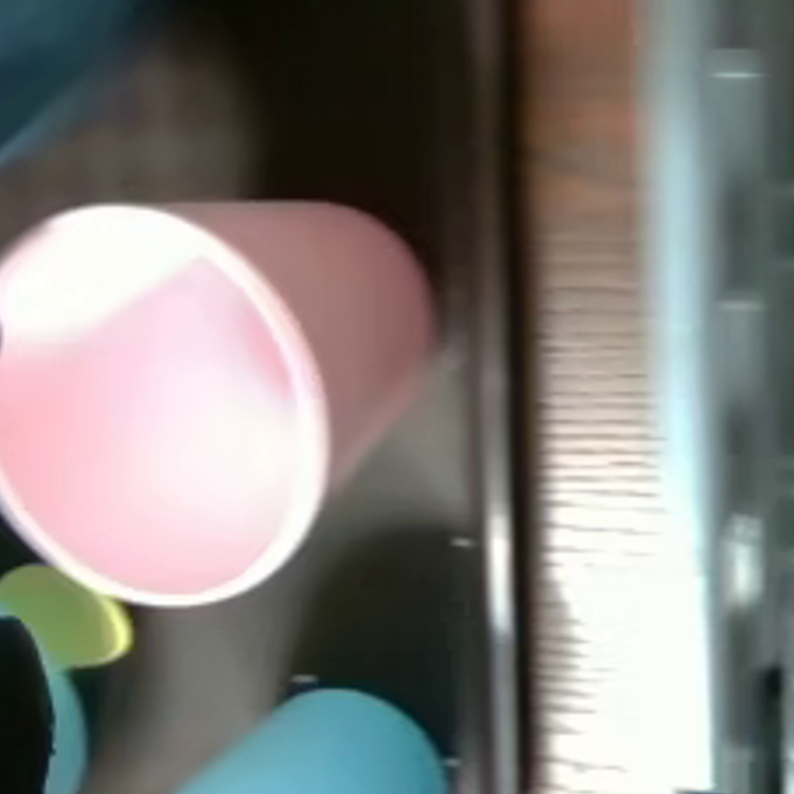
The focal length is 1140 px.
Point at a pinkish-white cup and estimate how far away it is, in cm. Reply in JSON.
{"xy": [204, 372], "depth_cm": 26.4}
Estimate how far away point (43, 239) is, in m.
0.20
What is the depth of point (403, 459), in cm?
29.1
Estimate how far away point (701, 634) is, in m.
0.17
